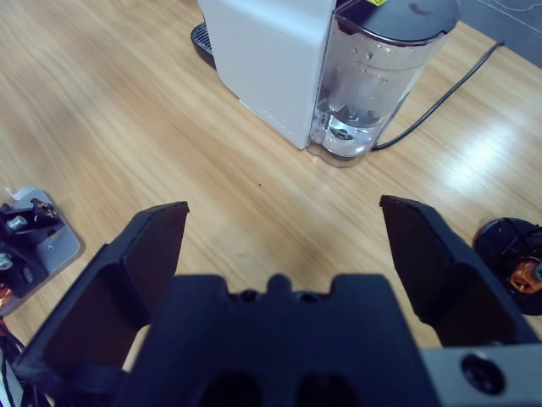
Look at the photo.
How far does the spot at pixel x=337, y=359 lie from the point of view of this shot?
Approximately 1.7 inches.

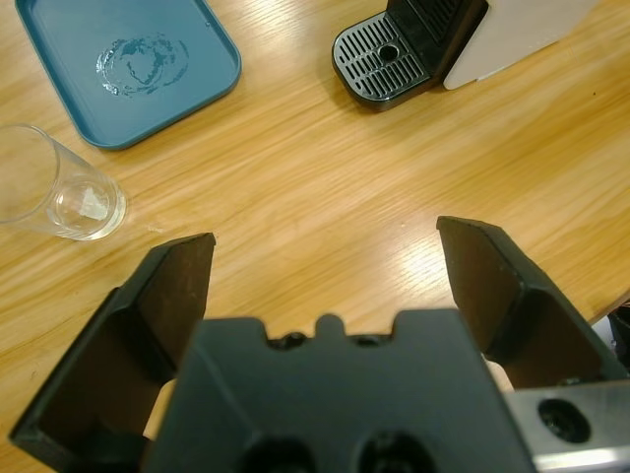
How far does the spot at pixel x=117, y=223 lie from the point of view of this shot?
Approximately 10.6 inches.

